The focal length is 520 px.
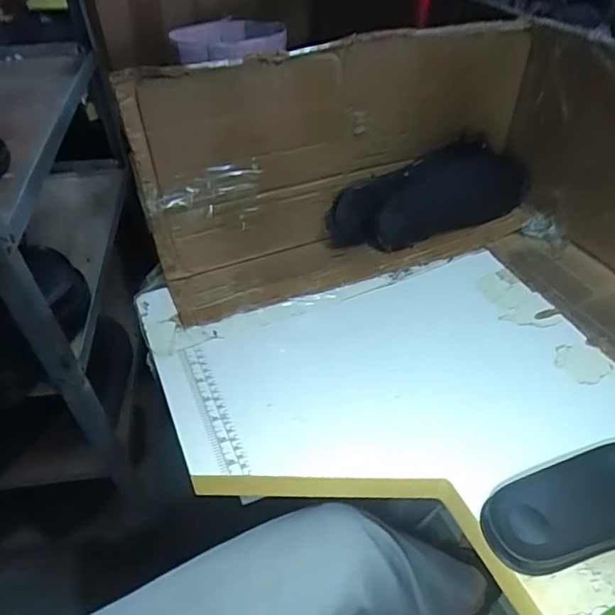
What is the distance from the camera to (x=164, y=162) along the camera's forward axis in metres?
0.696

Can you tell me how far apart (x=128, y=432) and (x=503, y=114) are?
103.6 centimetres

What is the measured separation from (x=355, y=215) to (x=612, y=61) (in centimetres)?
32.2

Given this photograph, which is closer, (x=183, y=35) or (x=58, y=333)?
(x=58, y=333)

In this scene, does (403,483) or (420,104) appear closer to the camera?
(403,483)

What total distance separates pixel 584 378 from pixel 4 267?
2.054 ft

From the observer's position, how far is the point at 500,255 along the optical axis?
26.75 inches

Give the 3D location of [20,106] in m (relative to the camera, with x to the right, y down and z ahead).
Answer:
(-0.555, -0.389, 0.995)

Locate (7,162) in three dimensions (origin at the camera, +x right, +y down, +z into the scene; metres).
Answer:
(-0.430, -0.207, 0.738)

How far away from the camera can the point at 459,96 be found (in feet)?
2.130

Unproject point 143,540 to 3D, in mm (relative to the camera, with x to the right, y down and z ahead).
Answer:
(-342, 487, 1076)

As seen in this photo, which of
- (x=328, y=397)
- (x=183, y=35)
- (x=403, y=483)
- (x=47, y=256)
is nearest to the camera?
(x=403, y=483)

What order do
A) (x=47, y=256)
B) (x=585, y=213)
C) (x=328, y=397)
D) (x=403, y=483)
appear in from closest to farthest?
(x=403, y=483) < (x=328, y=397) < (x=585, y=213) < (x=47, y=256)

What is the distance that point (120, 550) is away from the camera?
1078 millimetres

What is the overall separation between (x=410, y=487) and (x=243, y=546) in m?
0.174

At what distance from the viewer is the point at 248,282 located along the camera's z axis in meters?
0.637

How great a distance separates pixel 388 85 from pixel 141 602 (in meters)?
0.610

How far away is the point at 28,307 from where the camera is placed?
0.610 m

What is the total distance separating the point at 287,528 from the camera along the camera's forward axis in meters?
0.510

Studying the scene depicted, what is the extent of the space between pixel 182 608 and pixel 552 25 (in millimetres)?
714

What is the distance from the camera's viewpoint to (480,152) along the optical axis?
2.296 ft

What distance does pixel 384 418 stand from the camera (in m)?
0.608

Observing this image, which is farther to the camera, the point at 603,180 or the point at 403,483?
the point at 603,180
